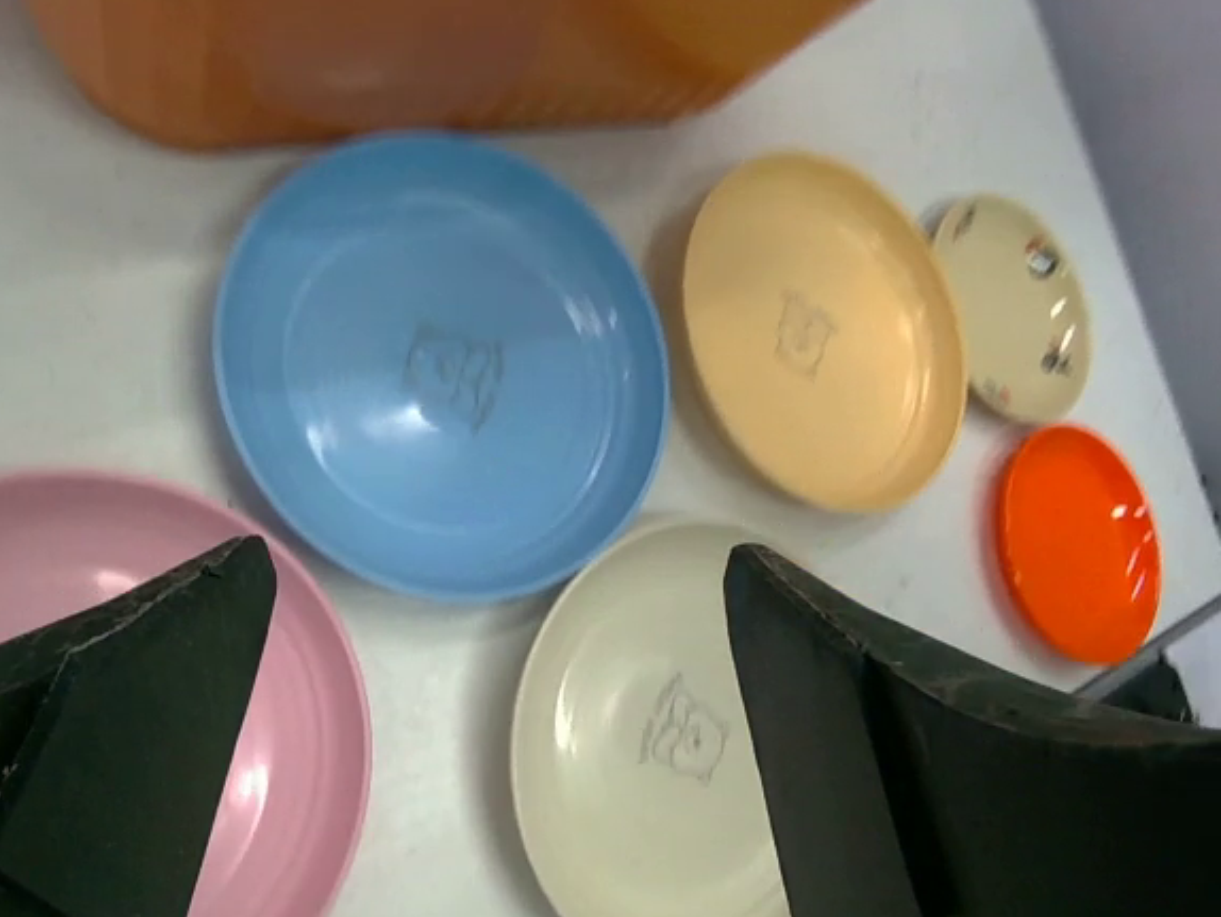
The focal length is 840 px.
**Question:** Which one is closer to the lens, the blue plate at (443, 356) or the cream plate at (1015, 281), in this image?
**Answer:** The blue plate

**Question:** Would you say the blue plate at (443, 356) is wider than 20 in? (yes/no)
**Answer:** No

